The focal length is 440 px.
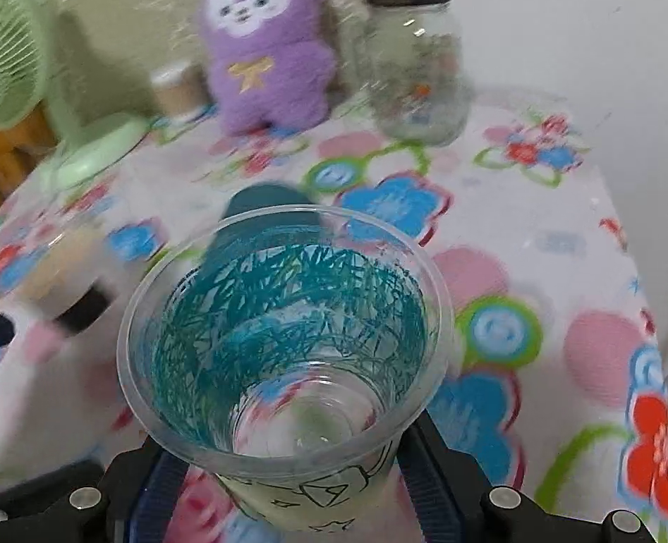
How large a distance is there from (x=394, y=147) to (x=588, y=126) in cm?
27.7

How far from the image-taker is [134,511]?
66 millimetres

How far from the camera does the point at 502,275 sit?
25.7cm

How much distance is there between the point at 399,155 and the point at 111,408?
0.302m

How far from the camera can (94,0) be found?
440 mm

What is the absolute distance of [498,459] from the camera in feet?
0.586

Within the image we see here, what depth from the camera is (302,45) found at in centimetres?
38.9

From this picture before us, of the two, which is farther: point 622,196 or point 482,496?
point 622,196

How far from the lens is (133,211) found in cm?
38.1

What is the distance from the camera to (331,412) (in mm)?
153

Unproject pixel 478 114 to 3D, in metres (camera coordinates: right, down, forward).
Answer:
(0.150, -0.162, 0.410)

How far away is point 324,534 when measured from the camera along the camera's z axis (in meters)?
0.166

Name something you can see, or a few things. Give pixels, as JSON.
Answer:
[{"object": "clear plastic cup", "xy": [290, 343]}]

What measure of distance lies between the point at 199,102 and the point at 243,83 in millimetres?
147

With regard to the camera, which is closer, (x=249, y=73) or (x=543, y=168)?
(x=543, y=168)

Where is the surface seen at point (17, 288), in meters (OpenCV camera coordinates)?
(-0.302, 0.011, 0.337)

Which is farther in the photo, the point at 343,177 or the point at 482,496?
the point at 343,177

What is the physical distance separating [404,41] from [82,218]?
13.89 inches
